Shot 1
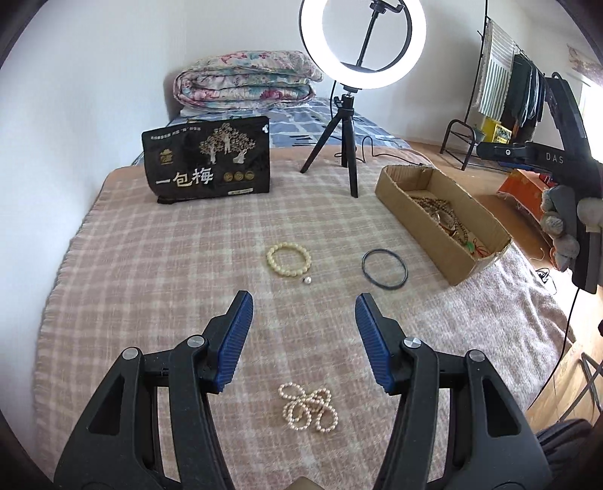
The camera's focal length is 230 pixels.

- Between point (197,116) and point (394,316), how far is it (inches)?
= 45.5
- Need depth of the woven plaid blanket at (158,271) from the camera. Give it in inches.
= 11.0
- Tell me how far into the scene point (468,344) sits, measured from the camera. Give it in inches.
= 8.8
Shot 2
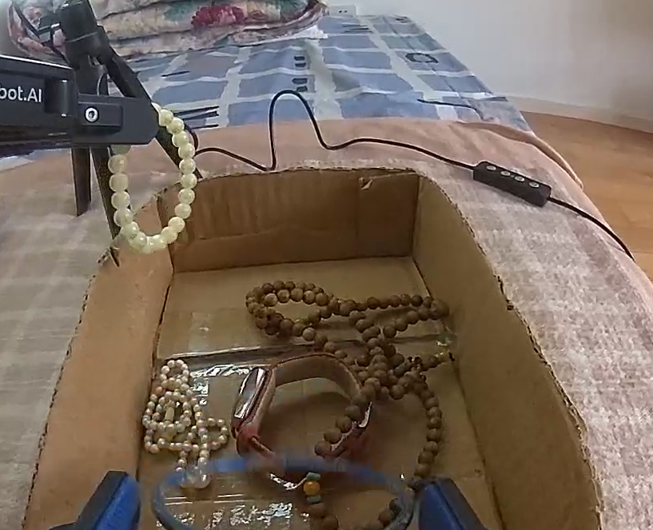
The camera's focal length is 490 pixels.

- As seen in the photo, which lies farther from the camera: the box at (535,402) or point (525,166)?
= point (525,166)
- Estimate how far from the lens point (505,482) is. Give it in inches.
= 6.9
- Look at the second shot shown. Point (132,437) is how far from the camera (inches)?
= 7.8
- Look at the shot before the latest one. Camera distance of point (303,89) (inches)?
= 40.6
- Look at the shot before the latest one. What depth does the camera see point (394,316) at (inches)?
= 10.3
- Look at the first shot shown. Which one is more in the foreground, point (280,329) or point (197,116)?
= point (280,329)
